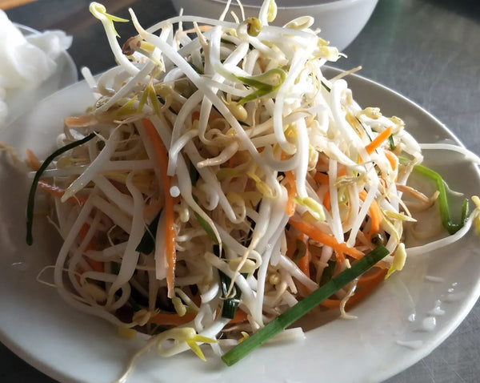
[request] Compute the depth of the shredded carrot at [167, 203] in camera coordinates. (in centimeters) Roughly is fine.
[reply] ~24 cm
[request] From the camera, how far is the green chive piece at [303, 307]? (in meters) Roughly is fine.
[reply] ~0.25 m
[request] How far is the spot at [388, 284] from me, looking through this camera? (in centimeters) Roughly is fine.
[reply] ~26 cm
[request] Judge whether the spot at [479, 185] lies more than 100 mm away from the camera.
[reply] yes
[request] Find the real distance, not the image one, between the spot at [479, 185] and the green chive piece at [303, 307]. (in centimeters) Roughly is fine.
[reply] ~8 cm
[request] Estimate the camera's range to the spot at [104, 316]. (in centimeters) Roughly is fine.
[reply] ~25 cm
